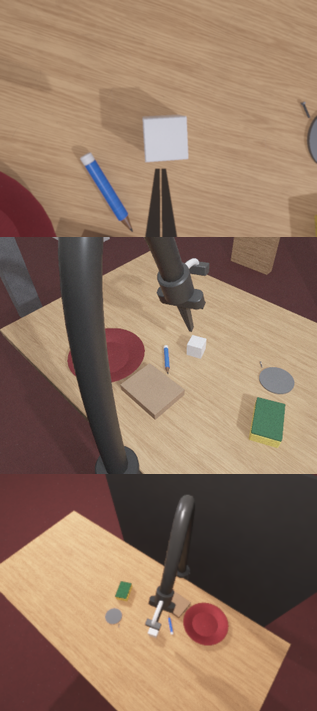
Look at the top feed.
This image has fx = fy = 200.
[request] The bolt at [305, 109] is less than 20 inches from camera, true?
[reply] Yes
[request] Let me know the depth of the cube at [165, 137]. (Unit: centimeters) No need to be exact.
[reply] 19 centimeters, roughly.
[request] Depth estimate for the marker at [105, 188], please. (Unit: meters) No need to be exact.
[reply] Maybe 0.22 meters.
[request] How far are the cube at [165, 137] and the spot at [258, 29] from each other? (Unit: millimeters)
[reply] I'd say 172 millimeters.
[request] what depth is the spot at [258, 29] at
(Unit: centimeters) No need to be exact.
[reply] About 23 centimeters.
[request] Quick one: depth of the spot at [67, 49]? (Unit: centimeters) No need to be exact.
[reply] Maybe 22 centimeters.
